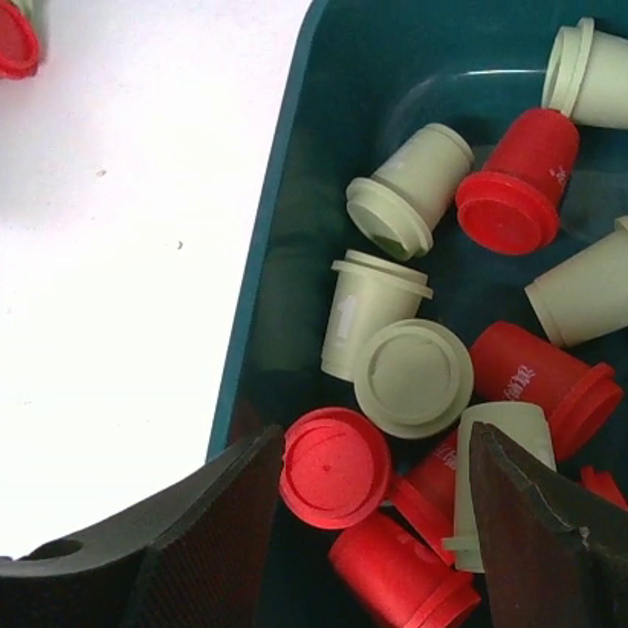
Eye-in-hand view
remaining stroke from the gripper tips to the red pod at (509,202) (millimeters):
83
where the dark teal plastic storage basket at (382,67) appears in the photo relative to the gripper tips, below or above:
above
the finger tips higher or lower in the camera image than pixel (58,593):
higher
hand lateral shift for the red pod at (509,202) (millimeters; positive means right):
+48
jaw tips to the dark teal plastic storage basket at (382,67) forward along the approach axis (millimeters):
144
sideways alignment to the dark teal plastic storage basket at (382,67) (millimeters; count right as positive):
+8
